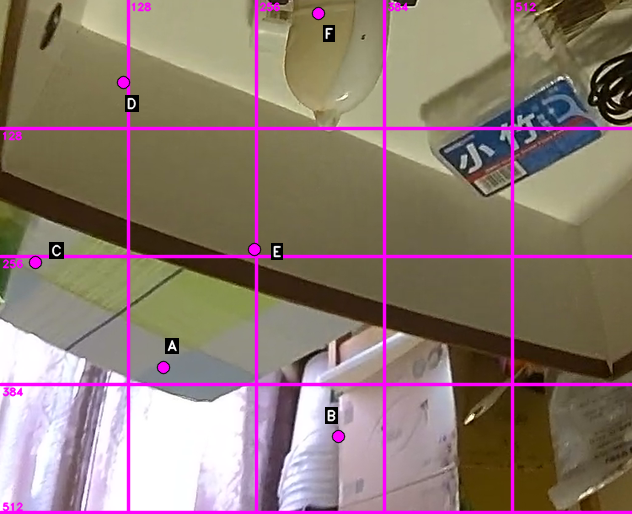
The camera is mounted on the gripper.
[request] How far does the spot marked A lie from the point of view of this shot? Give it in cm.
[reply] 59.7 cm
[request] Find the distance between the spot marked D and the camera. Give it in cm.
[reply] 28.7 cm
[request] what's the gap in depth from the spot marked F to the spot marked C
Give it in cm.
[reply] 35.0 cm
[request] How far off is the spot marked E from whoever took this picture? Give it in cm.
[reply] 27.2 cm
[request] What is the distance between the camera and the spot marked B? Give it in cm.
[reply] 143.7 cm
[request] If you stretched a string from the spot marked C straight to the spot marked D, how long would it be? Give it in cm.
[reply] 24.0 cm
